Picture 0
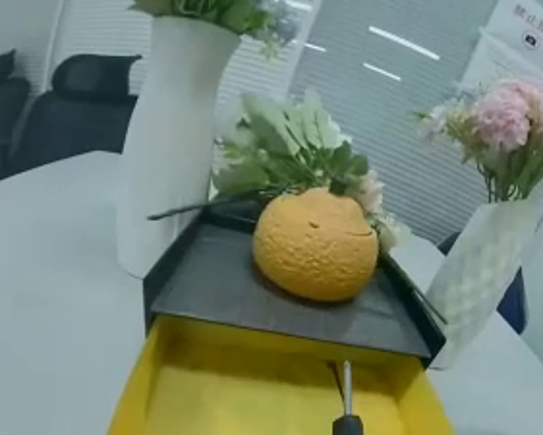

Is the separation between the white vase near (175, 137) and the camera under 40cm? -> yes
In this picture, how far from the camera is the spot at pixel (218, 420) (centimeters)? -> 15.5cm
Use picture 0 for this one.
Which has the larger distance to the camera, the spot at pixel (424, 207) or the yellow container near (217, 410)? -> the spot at pixel (424, 207)
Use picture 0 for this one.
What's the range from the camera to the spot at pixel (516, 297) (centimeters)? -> 71.2cm
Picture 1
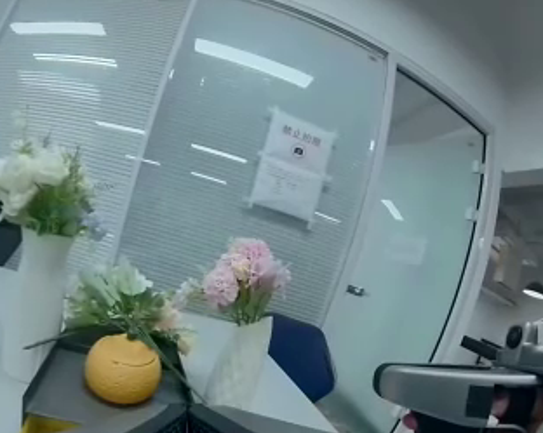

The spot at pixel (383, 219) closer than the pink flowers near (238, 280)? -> no
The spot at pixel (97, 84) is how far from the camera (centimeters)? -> 106.5cm
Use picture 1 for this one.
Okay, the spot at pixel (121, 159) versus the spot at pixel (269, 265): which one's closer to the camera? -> the spot at pixel (269, 265)
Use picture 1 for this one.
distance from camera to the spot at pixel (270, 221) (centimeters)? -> 126.5cm
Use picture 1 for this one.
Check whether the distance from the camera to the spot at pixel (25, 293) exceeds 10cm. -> yes
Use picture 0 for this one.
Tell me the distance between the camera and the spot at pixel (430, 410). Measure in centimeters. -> 14.4cm
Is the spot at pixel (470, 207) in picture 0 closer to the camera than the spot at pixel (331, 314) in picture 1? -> yes
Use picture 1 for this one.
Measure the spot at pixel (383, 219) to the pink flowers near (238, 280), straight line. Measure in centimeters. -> 208.6cm
